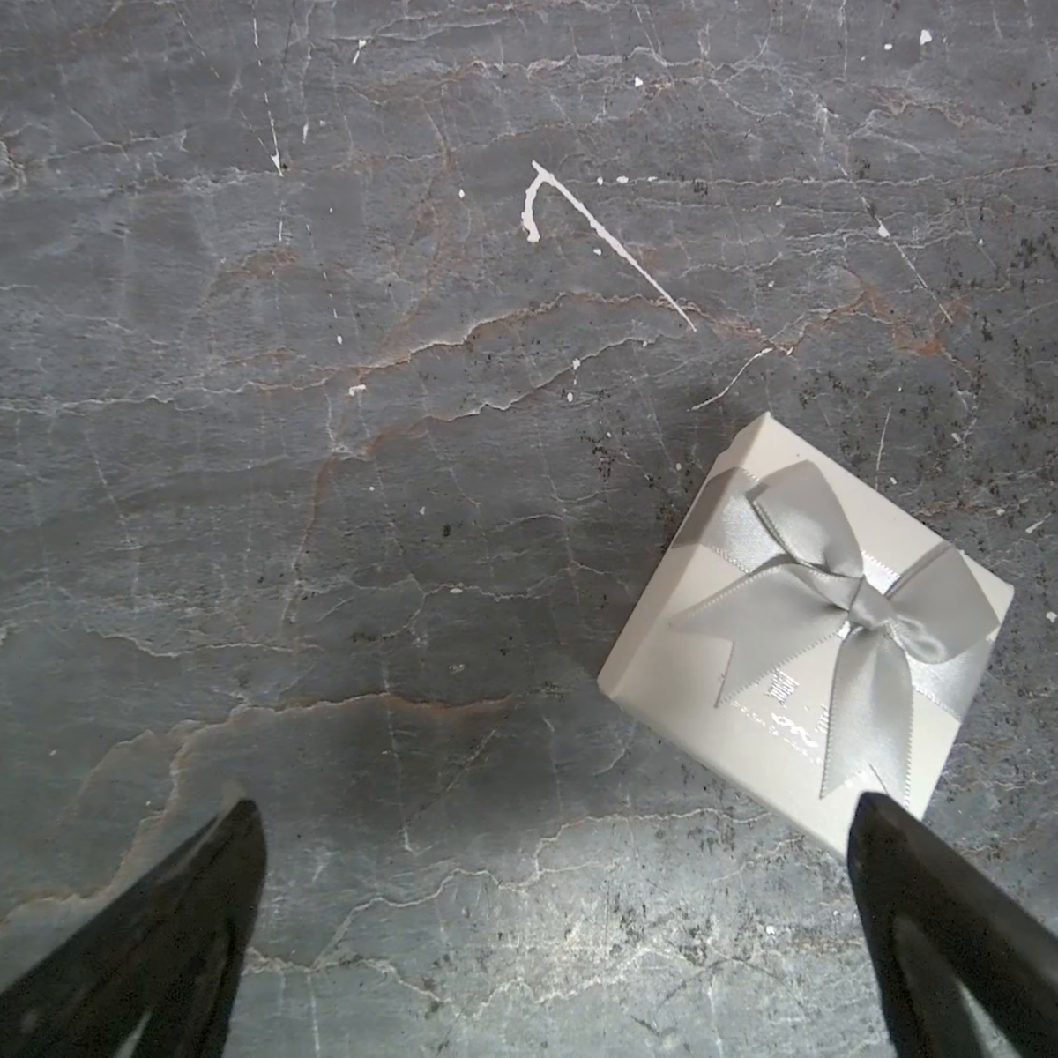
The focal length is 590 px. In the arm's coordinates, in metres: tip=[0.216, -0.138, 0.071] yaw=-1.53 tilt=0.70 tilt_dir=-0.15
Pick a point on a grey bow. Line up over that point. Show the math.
Grey bow: at (774, 526)
Going straight down, the gripper lands at: (522, 764)
Error right in the image ≈ 0.054 m
Error up in the image ≈ 0.054 m
Image right, in the arm's axes = (cos(yaw), sin(yaw)) = (cos(-1.53), sin(-1.53)) = (0.041, -0.999)
Image up, in the arm's axes = (-sin(yaw), cos(yaw)) = (0.999, 0.041)
Move = error right · image right + error up · image up = 0.054 · (0.041, -0.999) + 0.054 · (0.999, 0.041) = (0.056, -0.052) m
New position = tip + move = (0.216, -0.138) + (0.056, -0.052) = (0.272, -0.190) m
Distance to move = √(0.056² + (-0.052)²) = 0.076 m
Lined up before moving (within 0.02 m)? 0.076 ≥ 0.02, so no
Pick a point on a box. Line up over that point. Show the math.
Box: at (756, 736)
Going straight down, the gripper lands at: (522, 764)
Error right in the image ≈ 0.048 m
Error up in the image ≈ 0.010 m
Image right, in the arm's axes = (cos(yaw), sin(yaw)) = (cos(-1.53), sin(-1.53)) = (0.041, -0.999)
Image up, in the arm's axes = (-sin(yaw), cos(yaw)) = (0.999, 0.041)
Move = error right · image right + error up · image up = 0.048 · (0.041, -0.999) + 0.010 · (0.999, 0.041) = (0.012, -0.048) m
New position = tip + move = (0.216, -0.138) + (0.012, -0.048) = (0.228, -0.186) m
Distance to move = √(0.012² + (-0.048)²) = 0.049 m
Lined up before moving (within 0.02 m)? 0.049 ≥ 0.02, so no
